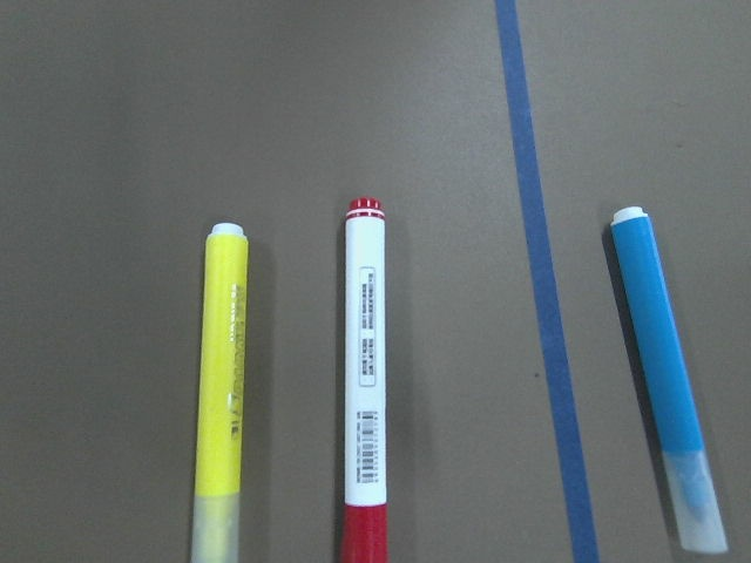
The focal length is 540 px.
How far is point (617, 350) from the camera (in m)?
0.225
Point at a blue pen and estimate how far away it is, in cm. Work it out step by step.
Location: (682, 442)
Edge pixels: (648, 386), (686, 377)
Size in the image = √((686 - 648)² + (386 - 377)²) = 39 px
Physical size ≈ 1.4 cm
Depth = focal length · physical size / size in the image = 540 · 1.4 / 39 = 19.4 cm
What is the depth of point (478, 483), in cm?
20.8
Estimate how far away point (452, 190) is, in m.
0.233
